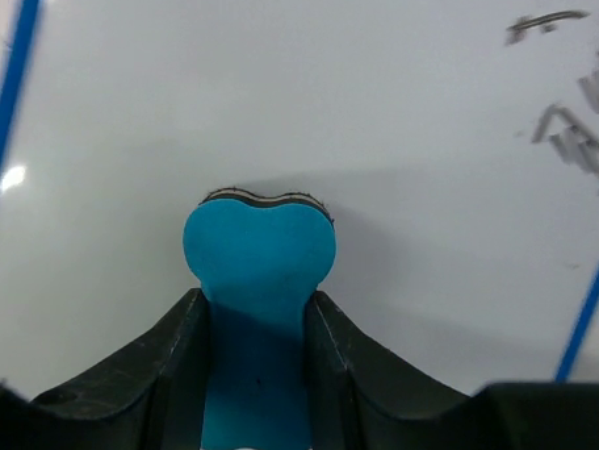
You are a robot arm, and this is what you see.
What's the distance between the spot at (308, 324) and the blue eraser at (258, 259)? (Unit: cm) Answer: roughly 2.0 cm
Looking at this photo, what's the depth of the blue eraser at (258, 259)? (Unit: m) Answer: roughly 0.127 m
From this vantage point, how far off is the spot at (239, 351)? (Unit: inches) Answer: roughly 5.2 in
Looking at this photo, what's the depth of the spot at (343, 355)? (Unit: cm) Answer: roughly 9.4 cm
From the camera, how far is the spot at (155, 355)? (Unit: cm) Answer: roughly 9.2 cm
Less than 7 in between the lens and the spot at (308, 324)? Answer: yep
